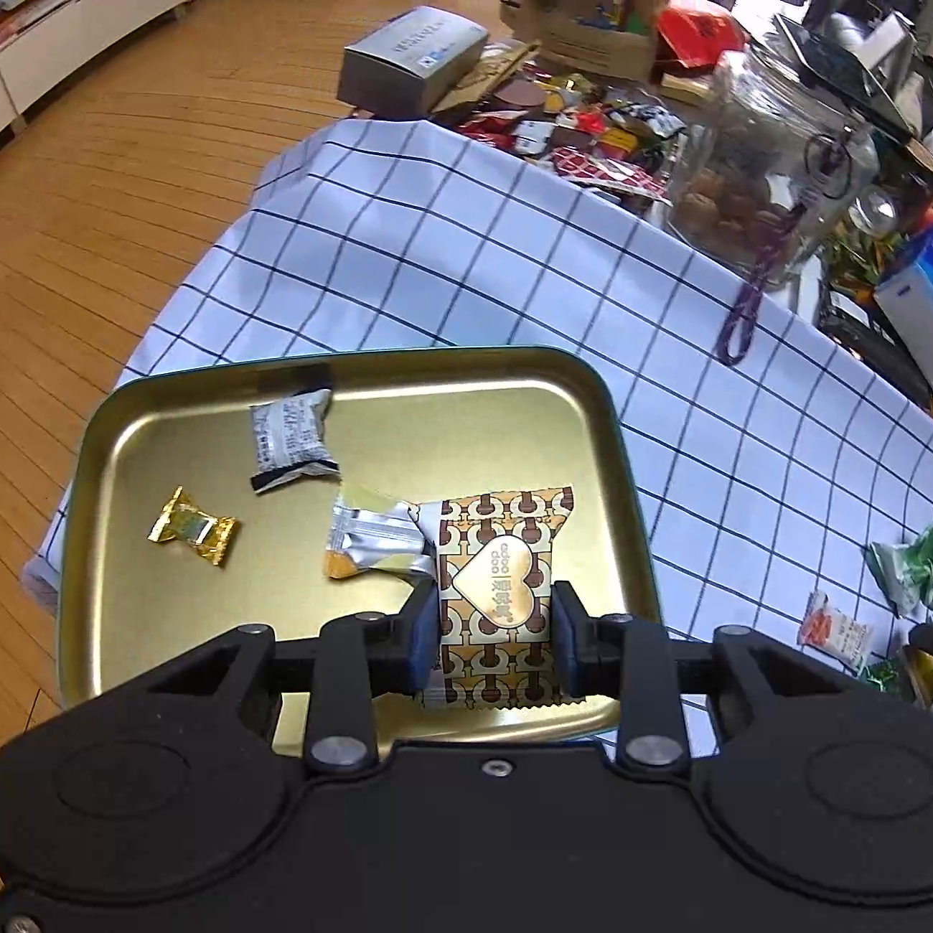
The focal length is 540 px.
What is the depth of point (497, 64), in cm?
36.1
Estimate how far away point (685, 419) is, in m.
0.329
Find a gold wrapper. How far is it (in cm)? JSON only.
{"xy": [184, 522], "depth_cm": 25.0}
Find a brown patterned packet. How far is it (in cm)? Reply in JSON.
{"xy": [491, 542], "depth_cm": 14.7}
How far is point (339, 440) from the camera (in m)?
0.294
